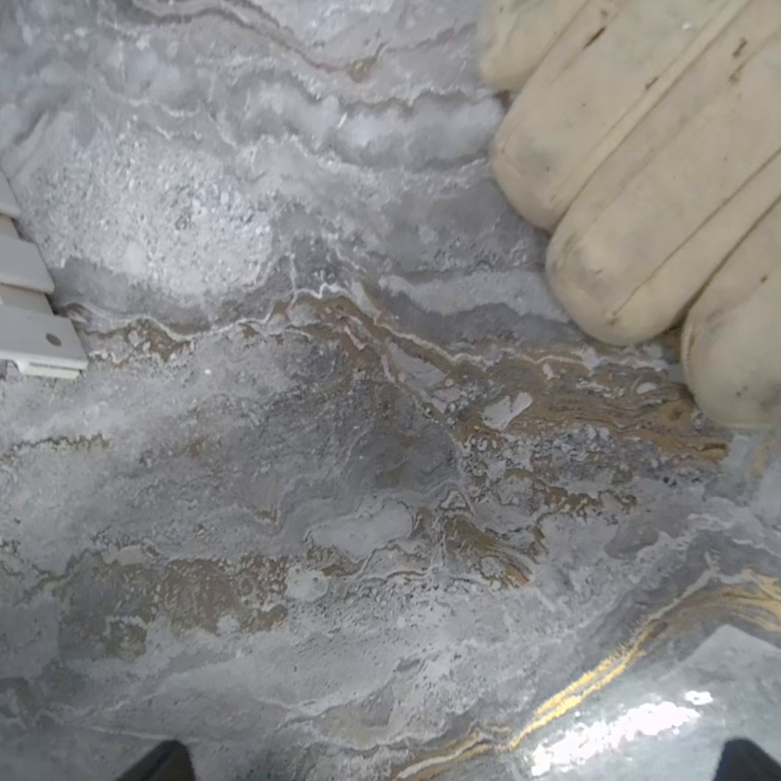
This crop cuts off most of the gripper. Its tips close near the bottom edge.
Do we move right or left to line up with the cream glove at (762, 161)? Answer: Right.
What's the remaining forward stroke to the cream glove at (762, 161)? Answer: ~9.1 cm.
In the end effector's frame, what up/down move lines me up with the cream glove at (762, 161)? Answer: Up by 9.1 cm.
